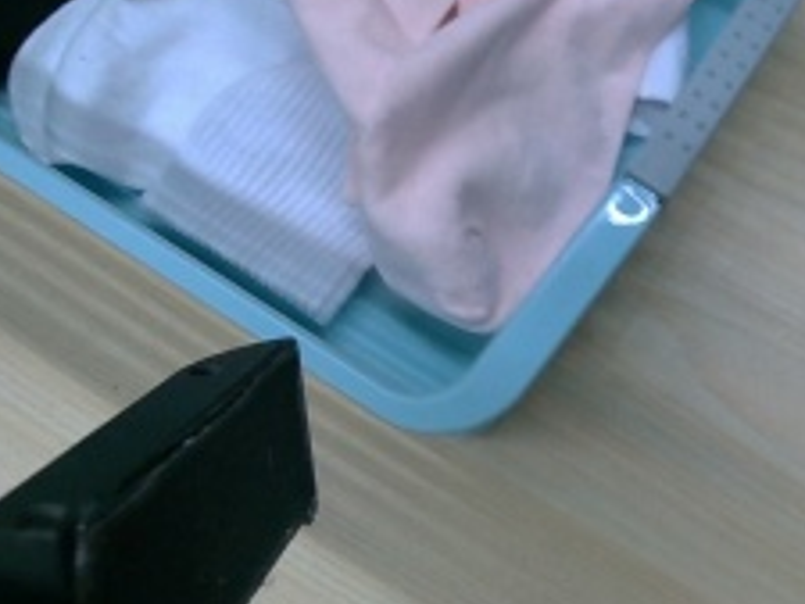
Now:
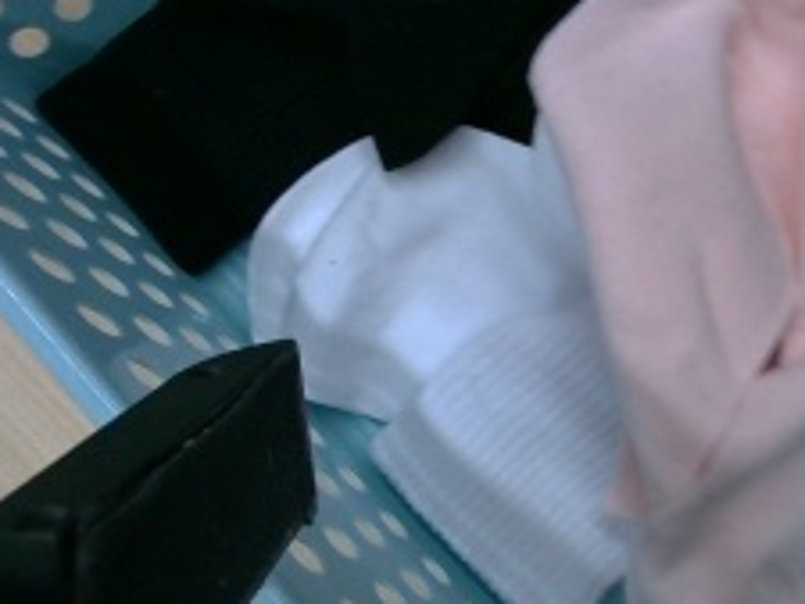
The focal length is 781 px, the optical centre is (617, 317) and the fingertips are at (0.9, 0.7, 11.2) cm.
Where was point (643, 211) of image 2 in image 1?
out of view
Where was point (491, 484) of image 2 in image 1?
[249, 204]
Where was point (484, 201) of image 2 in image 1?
[216, 6]
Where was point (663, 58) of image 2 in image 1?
out of view
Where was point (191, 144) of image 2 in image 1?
out of view
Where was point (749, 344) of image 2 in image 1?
[418, 18]
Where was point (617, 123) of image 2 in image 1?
out of view
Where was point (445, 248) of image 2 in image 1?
[189, 50]
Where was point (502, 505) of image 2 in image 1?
[261, 218]
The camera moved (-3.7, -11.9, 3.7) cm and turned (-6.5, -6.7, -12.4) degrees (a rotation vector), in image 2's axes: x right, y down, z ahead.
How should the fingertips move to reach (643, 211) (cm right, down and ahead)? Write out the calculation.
Match in image 1: out of view, so can't triangulate
Estimated depth: about 16.5 cm
Right of the camera = (x - centre x) * depth / focal length = (643 - 617) * 16.5 / 781 = 0.5 cm
Down from the camera = (y - centre y) * depth / focal length = (211 - 317) * 16.5 / 781 = -2.2 cm
From the fingertips = (right, down, depth) - fingertips = (0.5, -2.2, 16.5) - (0.9, 0.7, 11.2) = (-0.4, -2.9, 5.3) cm
Between the fingers? no
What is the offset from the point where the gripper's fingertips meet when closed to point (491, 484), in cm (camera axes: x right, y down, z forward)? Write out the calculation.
Match in image 1: (249, 204)
Lens distortion: small
With the camera's turn undone = (249, 204) rotated by (6.5, 6.7, 12.4) degrees = (387, 53)
Shift in y = 53 - 484 = -431 px
Pixels from centre = 53 - 317 = -264 px
Depth = (focal length * move down - pixels from centre * move ahead) / shift = (781 * (-11.9) - (-264) * 3.7) / (-431) = (-9293.9 - (-976.8)) / (-431) = -8317.1 / (-431) = 19.3 cm
Right of the camera = (x - centre x) * depth / focal length = (491 - 617) * 19.3 / 781 = -3.1 cm
Down from the camera = (y - centre y) * depth / focal length = (484 - 317) * 19.3 / 781 = 4.1 cm
From the fingertips = (right, down, depth) - fingertips = (-3.1, 4.1, 19.3) - (0.9, 0.7, 11.2) = (-4.0, 3.4, 8.1) cm
Between the fingers? no
